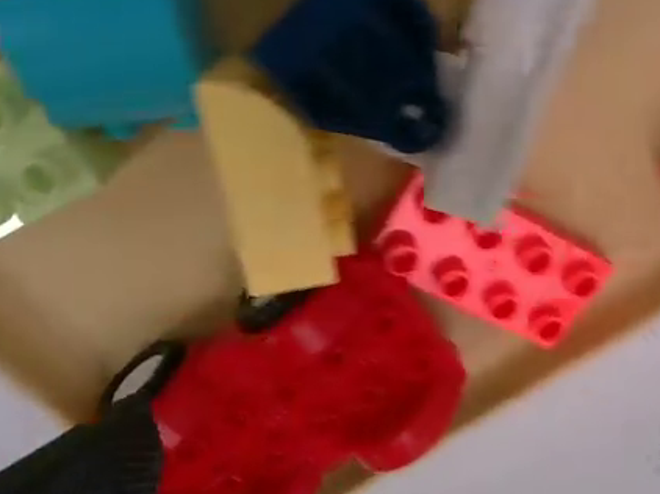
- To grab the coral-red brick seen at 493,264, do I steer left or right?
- Pretty sure it's right.
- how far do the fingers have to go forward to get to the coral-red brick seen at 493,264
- The coral-red brick seen at 493,264 is 7.3 centimeters ahead.
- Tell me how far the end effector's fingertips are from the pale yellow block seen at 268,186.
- 6.0 centimeters in a straight line.
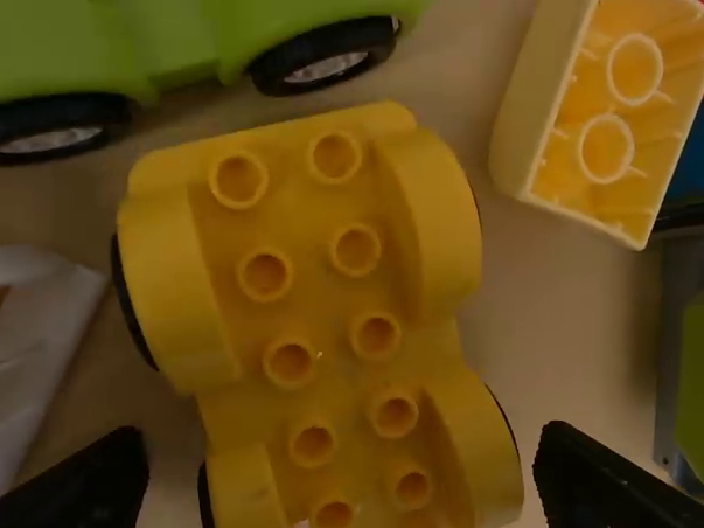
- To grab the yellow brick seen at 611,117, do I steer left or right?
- Pretty sure it's right.
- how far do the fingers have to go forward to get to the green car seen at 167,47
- The green car seen at 167,47 is 0.9 centimeters ahead.
